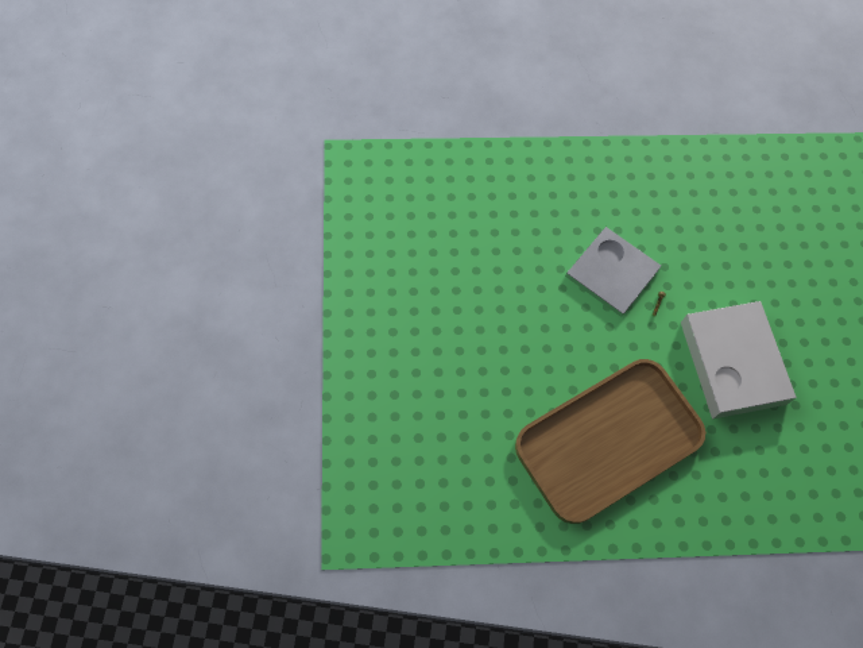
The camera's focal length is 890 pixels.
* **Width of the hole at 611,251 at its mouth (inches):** 1.0
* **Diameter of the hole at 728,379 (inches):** 1.0
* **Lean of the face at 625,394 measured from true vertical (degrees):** 90
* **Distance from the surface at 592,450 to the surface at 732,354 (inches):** 6.3
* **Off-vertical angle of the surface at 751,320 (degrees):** 90
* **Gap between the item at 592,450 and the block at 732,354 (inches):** 0.6
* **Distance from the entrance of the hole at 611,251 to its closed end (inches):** 0.2
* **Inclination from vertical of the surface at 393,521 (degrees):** 90
